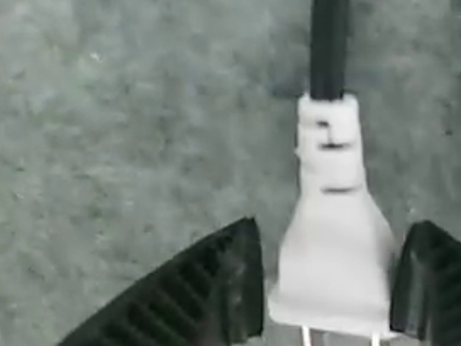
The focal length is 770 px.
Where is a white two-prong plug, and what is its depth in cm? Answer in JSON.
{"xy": [334, 256], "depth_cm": 12.3}
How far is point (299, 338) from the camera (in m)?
0.15
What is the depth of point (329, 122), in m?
0.12
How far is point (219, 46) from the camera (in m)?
0.12
